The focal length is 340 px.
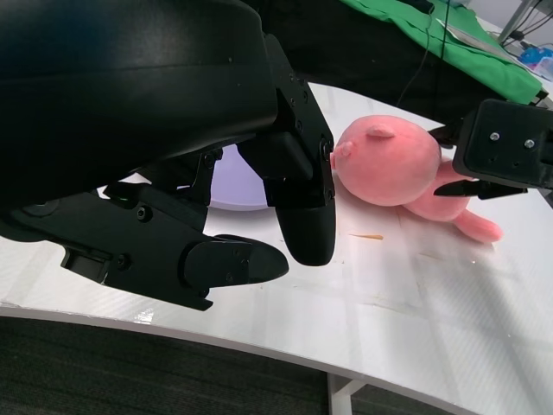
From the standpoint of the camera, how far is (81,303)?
24.2 cm

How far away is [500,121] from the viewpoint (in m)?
0.266

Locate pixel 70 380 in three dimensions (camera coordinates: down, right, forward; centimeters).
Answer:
(38.0, -46.1, 74.2)

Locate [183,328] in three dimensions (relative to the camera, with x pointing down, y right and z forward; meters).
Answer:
(0.091, -0.073, 0.256)

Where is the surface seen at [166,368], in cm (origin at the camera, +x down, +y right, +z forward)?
(39.0, -27.8, 82.4)

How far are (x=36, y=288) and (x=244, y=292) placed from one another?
153mm

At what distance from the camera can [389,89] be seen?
0.951 meters

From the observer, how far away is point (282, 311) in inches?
11.81

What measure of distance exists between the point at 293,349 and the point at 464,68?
94.5 cm

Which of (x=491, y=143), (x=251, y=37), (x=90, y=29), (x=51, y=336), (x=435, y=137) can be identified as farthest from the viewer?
(x=51, y=336)

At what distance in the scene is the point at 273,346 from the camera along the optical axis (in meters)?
0.274

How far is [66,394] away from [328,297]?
71.1 centimetres

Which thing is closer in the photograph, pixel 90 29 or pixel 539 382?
pixel 90 29

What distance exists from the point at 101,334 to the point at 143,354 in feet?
0.375

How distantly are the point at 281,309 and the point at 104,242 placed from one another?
24.0 centimetres

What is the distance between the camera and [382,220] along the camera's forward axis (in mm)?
440

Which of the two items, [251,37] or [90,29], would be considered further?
[251,37]

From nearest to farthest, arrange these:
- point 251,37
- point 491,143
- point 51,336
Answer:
1. point 251,37
2. point 491,143
3. point 51,336

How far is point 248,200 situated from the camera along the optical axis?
0.378 metres

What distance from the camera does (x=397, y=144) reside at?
0.360 meters

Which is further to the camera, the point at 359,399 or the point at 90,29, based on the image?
the point at 359,399

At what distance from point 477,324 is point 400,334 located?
11.2 cm

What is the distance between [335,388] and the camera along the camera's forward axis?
0.865 m
